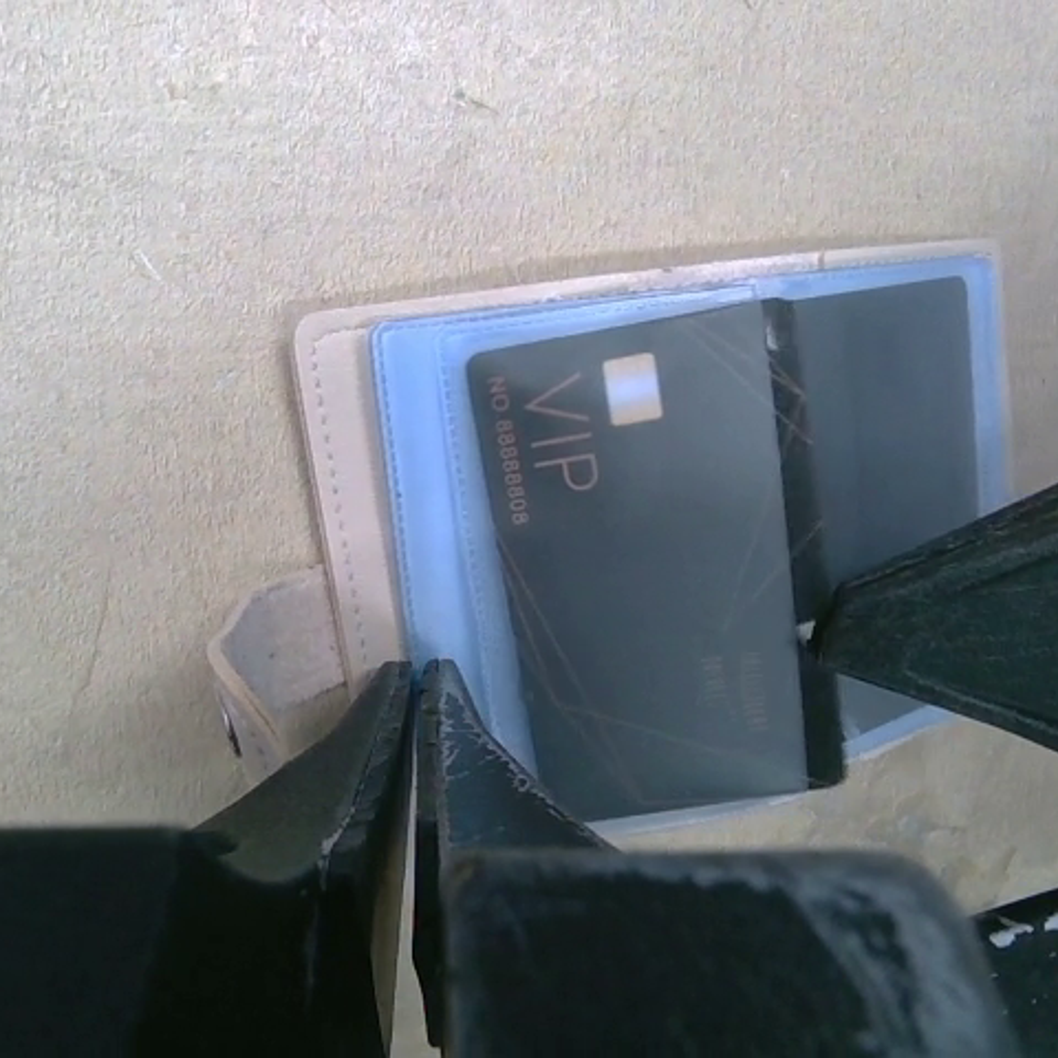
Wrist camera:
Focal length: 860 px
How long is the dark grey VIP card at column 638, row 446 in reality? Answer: approximately 0.090 meters
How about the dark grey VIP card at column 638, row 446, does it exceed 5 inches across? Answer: no
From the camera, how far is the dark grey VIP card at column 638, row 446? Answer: approximately 0.154 meters
